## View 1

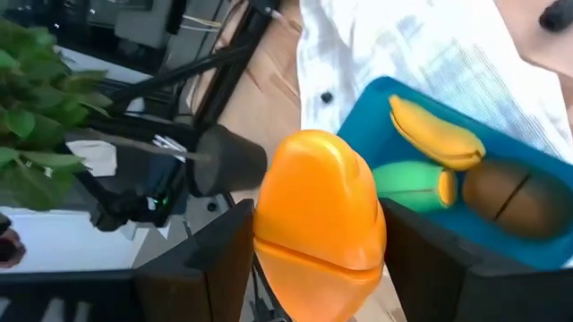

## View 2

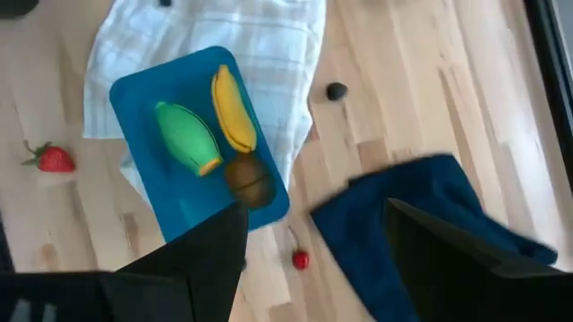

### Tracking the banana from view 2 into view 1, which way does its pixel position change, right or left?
right

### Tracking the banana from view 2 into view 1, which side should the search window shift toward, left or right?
right

